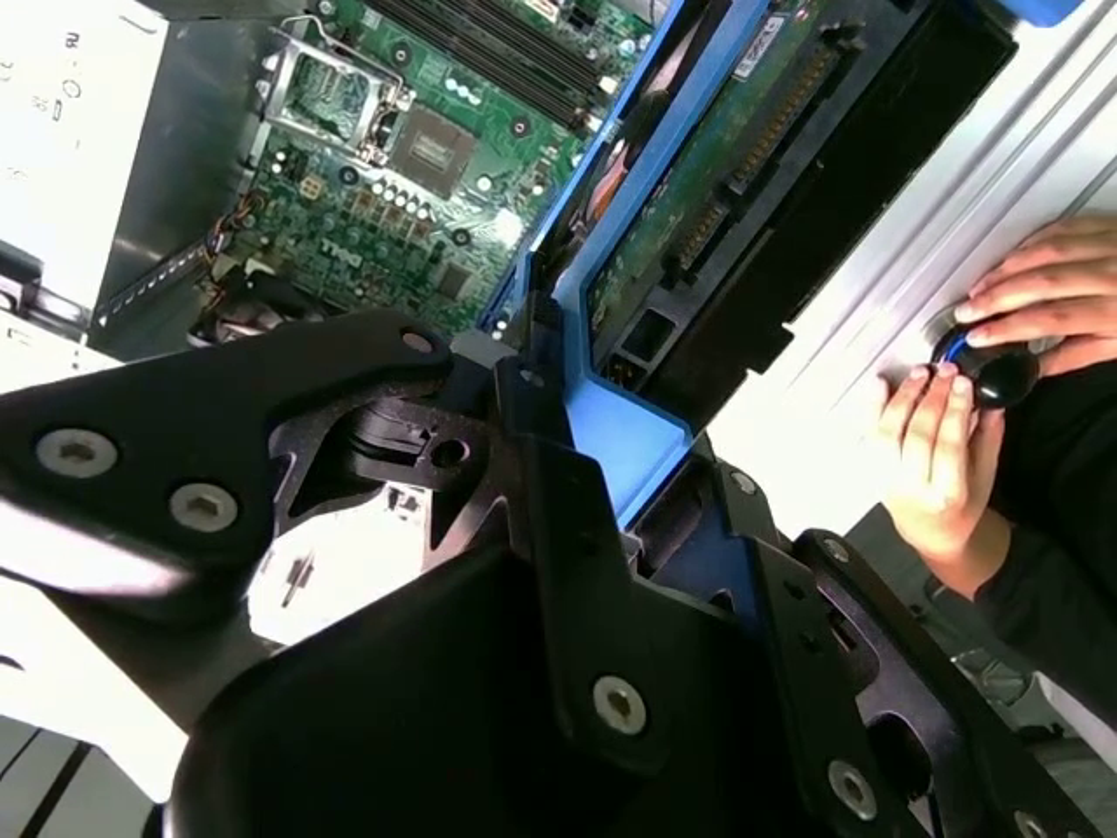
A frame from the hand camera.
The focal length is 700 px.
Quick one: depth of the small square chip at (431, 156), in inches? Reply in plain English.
The z-distance from the camera to the small square chip at (431, 156) is 16.0 in.
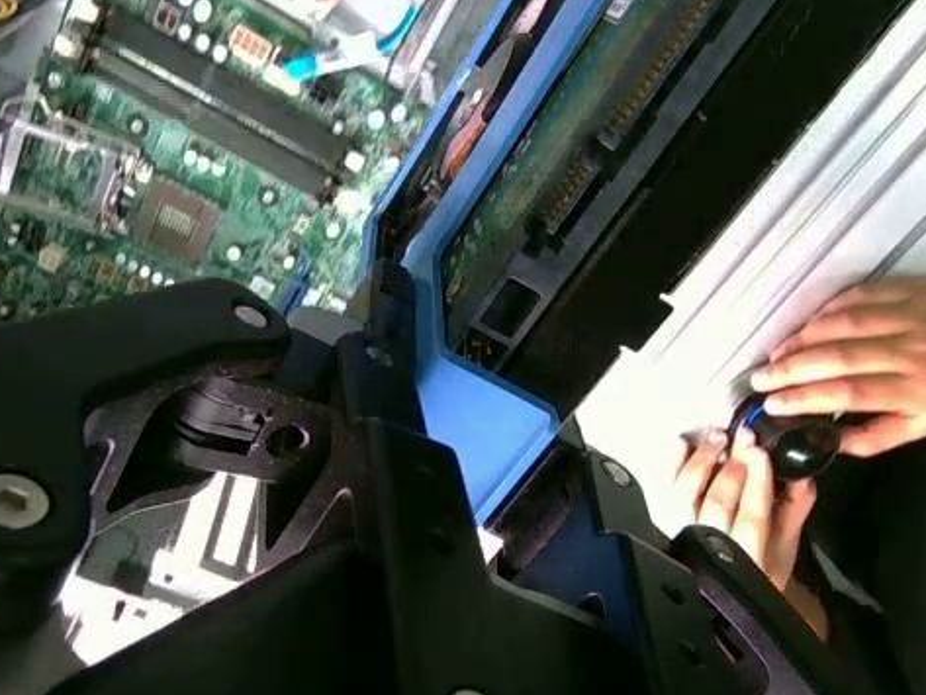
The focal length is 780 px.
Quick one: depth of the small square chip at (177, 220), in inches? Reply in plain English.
The z-distance from the camera to the small square chip at (177, 220) is 16.8 in.
